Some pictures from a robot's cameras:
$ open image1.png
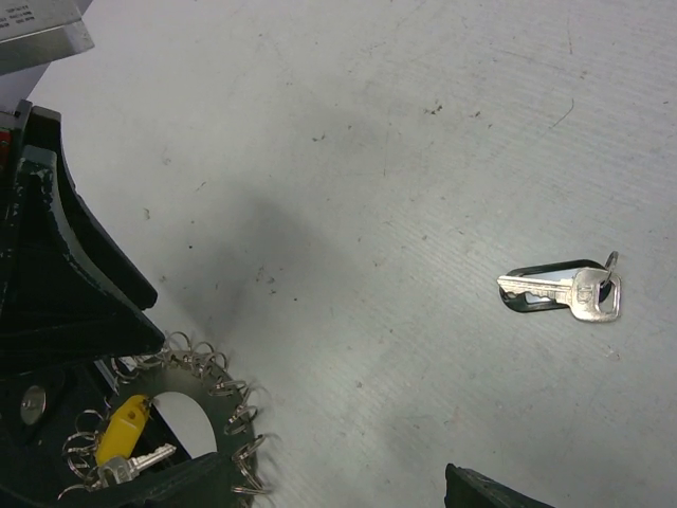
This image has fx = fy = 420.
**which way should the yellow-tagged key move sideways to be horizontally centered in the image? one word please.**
right

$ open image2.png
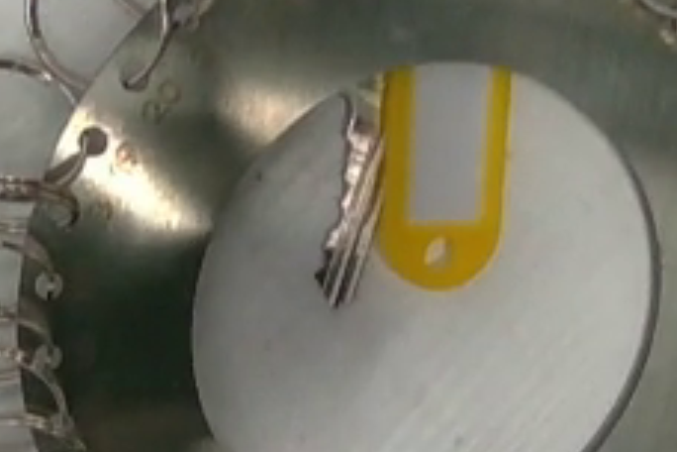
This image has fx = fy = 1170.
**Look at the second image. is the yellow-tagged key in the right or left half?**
right

